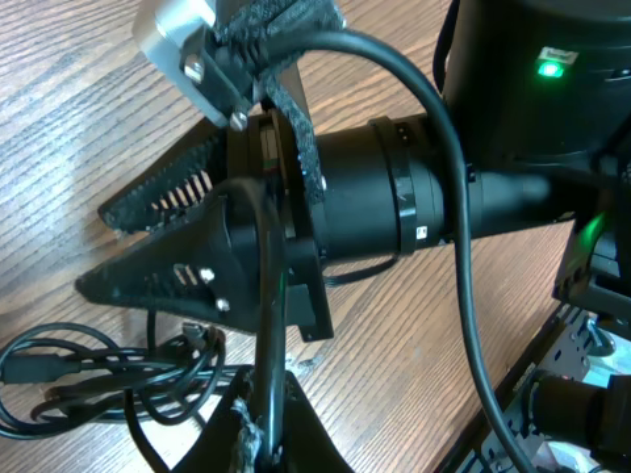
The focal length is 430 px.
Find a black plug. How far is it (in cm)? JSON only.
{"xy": [29, 368], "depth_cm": 26.1}
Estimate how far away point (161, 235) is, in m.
0.16
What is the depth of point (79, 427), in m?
0.27
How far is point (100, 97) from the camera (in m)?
0.30
